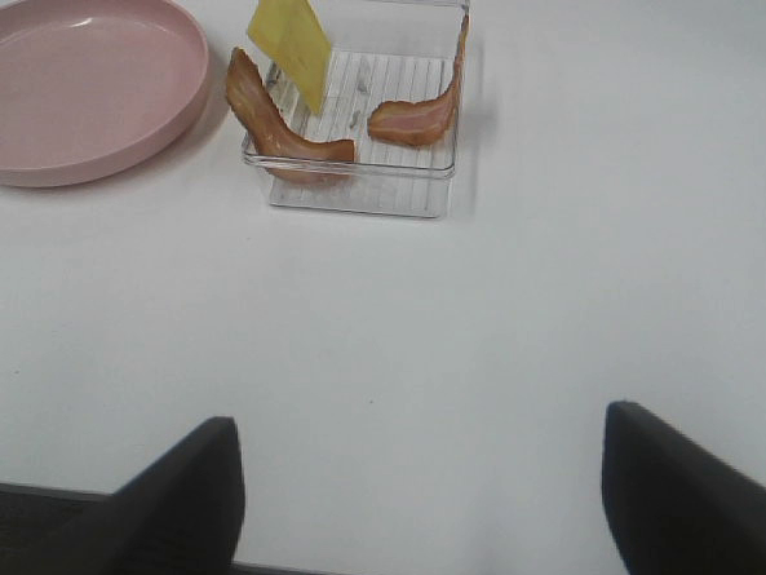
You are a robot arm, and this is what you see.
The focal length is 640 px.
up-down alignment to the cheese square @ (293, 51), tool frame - 0.064 m up
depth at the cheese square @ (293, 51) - 0.455 m
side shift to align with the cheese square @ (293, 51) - 0.076 m to the left
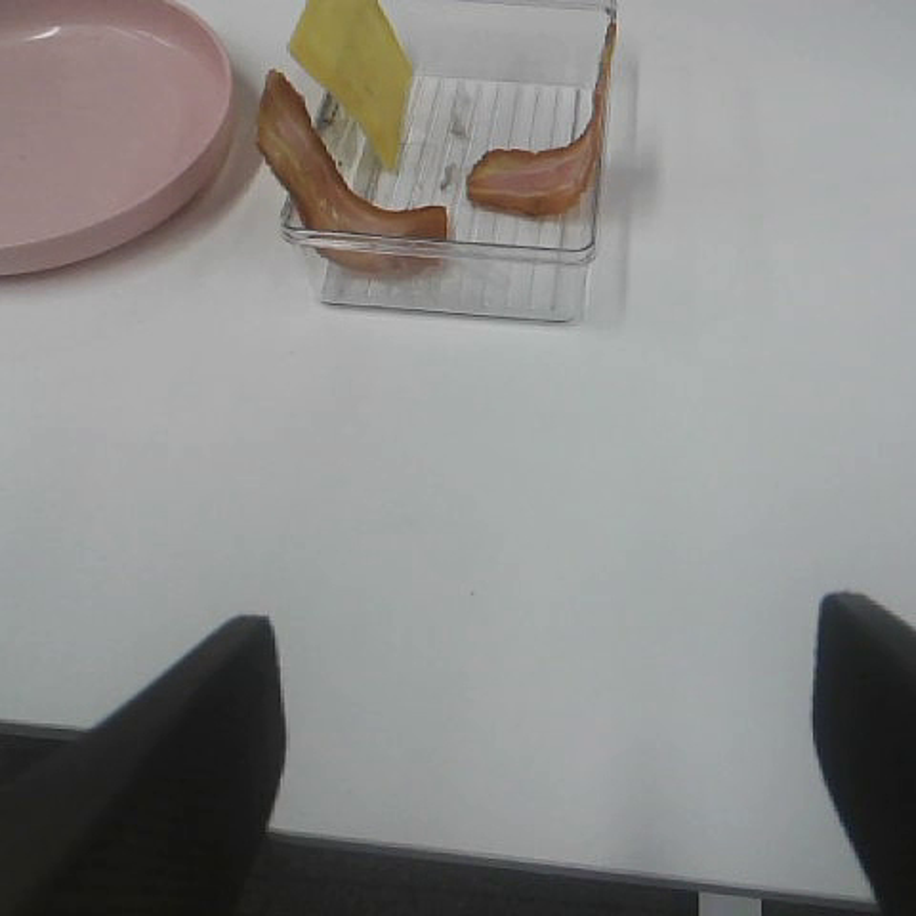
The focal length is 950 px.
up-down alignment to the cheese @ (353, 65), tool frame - 0.069 m up
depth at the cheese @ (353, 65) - 0.454 m
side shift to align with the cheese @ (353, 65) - 0.077 m to the left
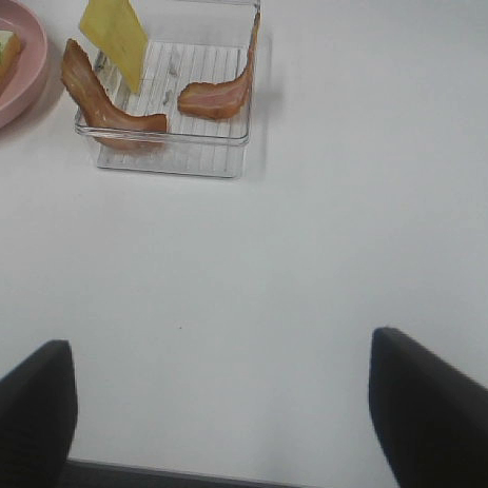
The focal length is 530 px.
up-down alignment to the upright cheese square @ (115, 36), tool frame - 0.069 m up
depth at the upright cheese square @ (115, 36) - 0.455 m
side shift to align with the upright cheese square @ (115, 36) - 0.077 m to the left
